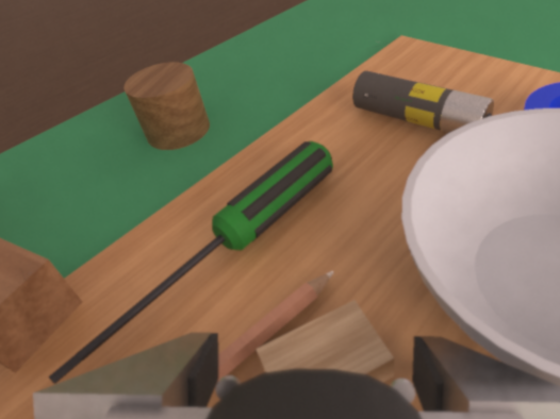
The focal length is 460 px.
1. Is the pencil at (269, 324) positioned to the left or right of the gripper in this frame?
Left.
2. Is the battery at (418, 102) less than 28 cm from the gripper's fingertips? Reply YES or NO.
YES.
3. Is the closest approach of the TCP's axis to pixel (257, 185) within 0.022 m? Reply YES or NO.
NO.
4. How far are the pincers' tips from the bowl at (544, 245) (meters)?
0.097 m.
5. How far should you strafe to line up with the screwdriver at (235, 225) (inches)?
Left: 1.3 in.
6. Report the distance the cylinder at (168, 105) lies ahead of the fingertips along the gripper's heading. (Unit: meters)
0.106 m.
